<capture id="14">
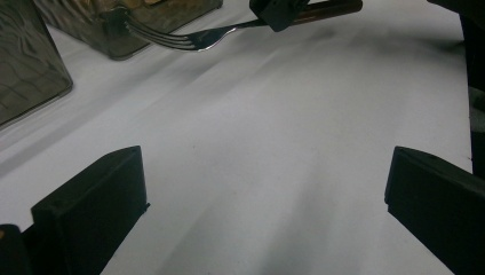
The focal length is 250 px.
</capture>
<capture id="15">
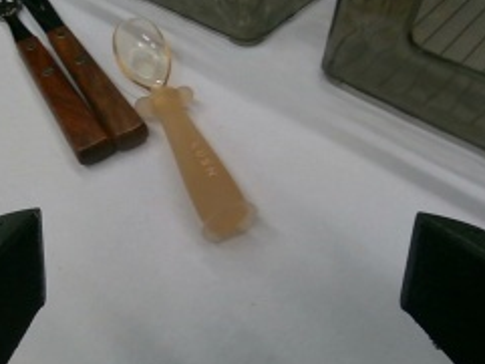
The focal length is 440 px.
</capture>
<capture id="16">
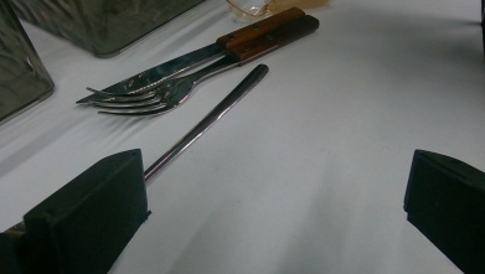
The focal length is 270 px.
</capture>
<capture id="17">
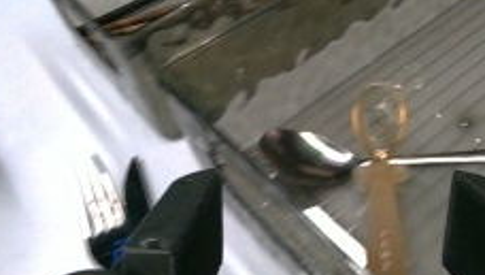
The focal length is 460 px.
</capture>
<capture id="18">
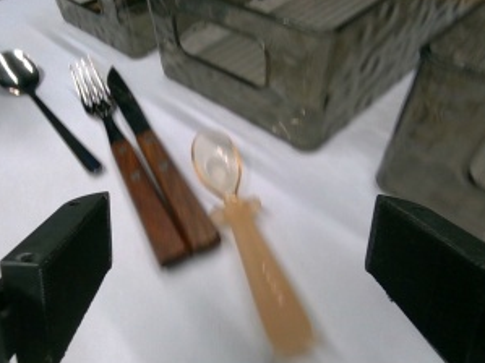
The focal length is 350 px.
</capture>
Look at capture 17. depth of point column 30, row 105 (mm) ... 333
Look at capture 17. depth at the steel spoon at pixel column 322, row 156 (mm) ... 230
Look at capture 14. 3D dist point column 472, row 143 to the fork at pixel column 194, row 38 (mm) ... 219
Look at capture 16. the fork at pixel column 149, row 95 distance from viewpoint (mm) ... 171
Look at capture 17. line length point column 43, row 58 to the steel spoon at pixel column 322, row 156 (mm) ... 243
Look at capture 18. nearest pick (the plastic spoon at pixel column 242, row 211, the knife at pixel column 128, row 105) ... plastic spoon
